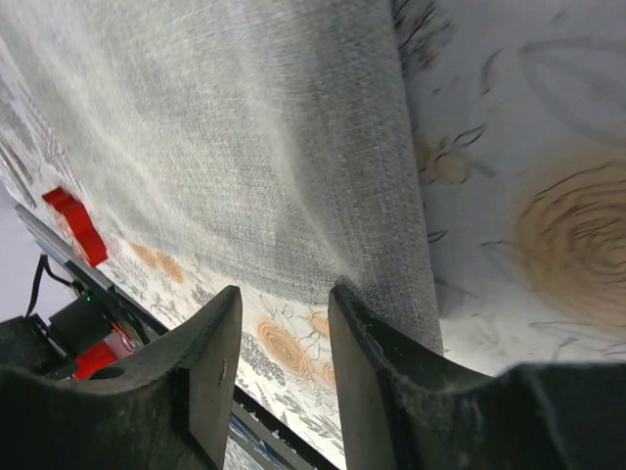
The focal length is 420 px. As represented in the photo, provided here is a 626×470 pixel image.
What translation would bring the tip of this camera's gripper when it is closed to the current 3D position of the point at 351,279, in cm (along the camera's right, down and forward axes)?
(2.3, -0.5, -0.2)

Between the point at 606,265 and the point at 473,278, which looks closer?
the point at 606,265

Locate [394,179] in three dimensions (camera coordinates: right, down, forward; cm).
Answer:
(2.1, -1.4, 11.1)

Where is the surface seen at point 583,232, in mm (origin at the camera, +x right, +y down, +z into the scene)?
(54, 0, 88)

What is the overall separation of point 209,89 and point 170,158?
0.190 feet

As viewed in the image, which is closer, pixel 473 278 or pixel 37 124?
pixel 473 278

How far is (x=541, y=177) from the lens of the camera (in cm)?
8.7

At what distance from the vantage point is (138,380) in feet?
0.211

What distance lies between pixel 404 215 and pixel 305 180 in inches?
1.34

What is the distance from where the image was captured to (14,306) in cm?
73.8

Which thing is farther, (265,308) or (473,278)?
(265,308)

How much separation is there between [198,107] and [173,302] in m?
0.212

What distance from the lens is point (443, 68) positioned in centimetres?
8.8

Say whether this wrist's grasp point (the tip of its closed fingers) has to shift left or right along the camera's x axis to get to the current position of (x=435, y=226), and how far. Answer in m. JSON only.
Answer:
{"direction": "right", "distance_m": 0.042}

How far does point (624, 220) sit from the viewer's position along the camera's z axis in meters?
0.082

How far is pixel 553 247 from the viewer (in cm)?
9.4

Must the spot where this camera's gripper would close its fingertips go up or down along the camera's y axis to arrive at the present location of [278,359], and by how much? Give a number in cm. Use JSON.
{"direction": "down", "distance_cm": 5.2}

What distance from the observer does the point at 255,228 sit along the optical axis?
17.2cm

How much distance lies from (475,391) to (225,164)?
0.447 feet

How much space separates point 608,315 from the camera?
94 mm

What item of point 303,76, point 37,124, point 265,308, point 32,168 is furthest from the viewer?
point 32,168

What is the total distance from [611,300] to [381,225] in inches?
2.18

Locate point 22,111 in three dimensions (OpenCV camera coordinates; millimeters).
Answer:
(-227, -97, 315)

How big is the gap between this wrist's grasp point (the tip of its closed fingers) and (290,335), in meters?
0.071

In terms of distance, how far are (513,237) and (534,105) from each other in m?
0.031

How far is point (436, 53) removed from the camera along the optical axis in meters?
0.087

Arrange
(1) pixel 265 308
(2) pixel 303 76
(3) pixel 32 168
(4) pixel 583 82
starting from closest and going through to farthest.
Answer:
(4) pixel 583 82 < (2) pixel 303 76 < (1) pixel 265 308 < (3) pixel 32 168
